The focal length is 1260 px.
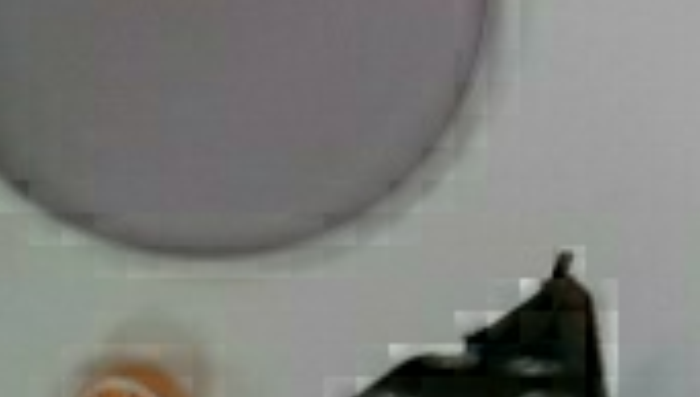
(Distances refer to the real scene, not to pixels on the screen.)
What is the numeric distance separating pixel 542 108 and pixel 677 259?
0.288ft

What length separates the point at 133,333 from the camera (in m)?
0.563

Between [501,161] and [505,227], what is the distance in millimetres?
28

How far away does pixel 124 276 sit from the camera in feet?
1.846

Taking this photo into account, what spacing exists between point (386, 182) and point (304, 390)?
96mm

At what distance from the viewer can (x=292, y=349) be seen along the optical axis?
556 millimetres

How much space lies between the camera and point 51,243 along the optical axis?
0.565m

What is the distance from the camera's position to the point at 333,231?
55.3 centimetres

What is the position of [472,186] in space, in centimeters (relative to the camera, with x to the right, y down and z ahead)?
(5.3, -0.5, 54.3)

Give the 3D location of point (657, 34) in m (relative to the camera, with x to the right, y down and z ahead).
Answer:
(0.132, -0.071, 0.533)

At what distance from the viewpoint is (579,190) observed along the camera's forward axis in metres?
0.539

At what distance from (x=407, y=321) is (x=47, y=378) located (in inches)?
6.07

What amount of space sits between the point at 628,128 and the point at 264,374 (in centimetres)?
18.8

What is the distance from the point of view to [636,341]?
53.9 cm

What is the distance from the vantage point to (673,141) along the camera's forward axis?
21.01 inches

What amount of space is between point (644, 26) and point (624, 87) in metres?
0.028

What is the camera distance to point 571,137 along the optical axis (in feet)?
1.765

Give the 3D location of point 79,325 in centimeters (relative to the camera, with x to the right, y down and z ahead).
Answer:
(-11.3, 5.3, 56.5)
